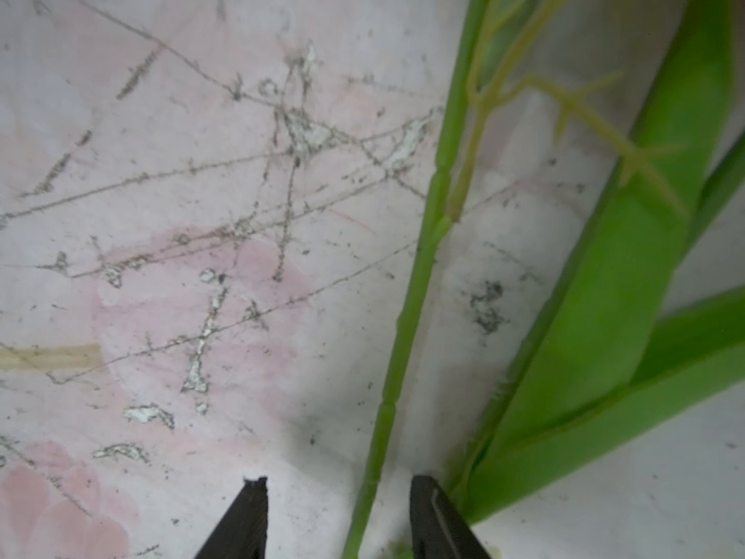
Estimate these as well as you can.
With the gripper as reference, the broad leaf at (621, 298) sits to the right.
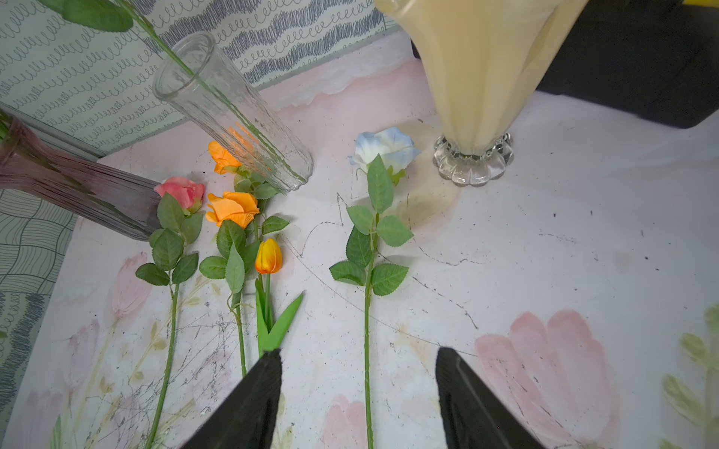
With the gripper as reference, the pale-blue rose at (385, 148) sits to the right.
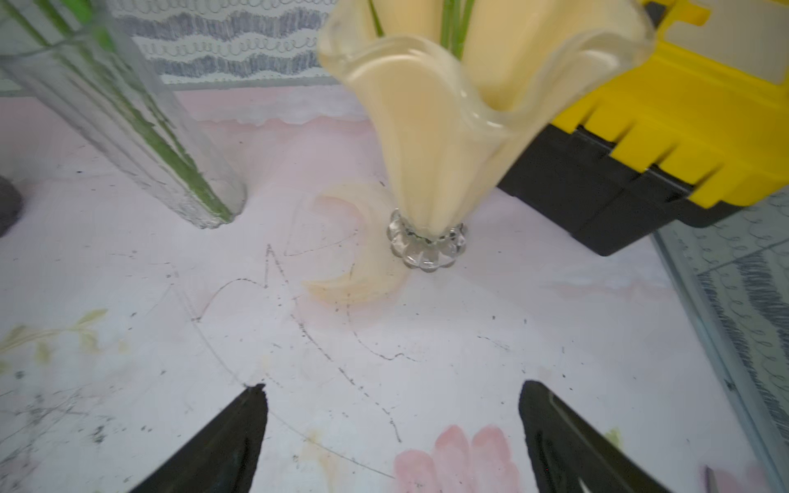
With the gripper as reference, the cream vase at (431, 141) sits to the right.
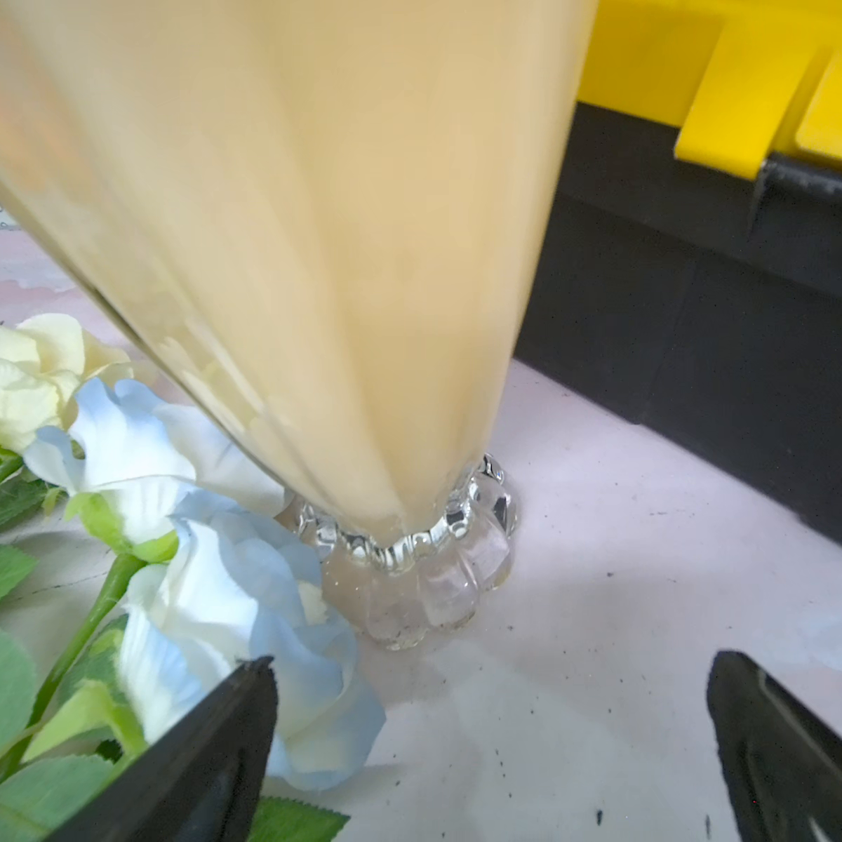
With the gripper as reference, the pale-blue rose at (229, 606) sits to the left.
